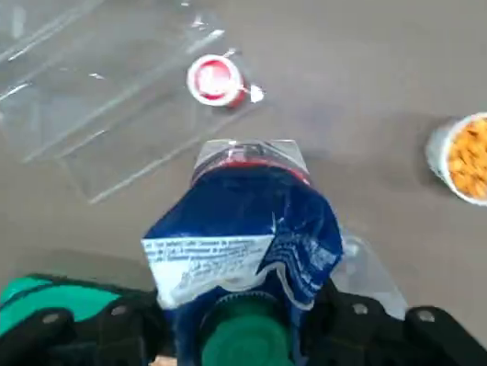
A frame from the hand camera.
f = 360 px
the small red-topped can width across (cm)	5.8
the stand depth value (cm)	50.4
distance from the round green cap located at (245, 333) to the stand located at (97, 108) (cm)	49.0
estimated depth of the round green cap (cm)	9.4
